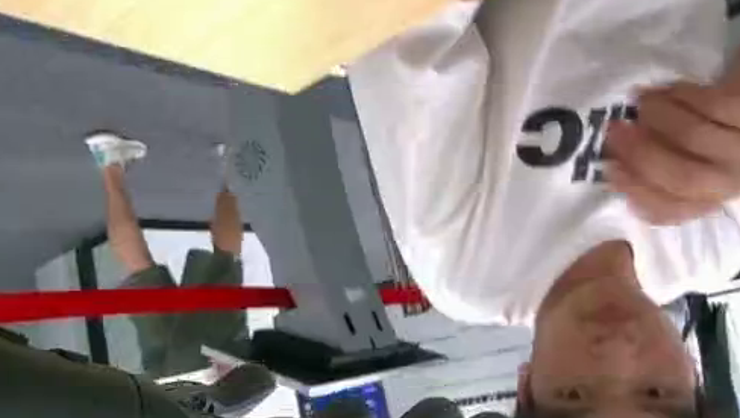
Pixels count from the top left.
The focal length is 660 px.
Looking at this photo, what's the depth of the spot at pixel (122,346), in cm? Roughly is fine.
332 centimeters
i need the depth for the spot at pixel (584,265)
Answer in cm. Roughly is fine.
62 centimeters
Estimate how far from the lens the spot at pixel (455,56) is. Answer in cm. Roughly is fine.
56 centimeters
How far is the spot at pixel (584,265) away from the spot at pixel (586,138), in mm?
117 millimeters
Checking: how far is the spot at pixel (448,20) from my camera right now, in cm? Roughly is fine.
56 centimeters
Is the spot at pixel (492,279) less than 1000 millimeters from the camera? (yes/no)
yes
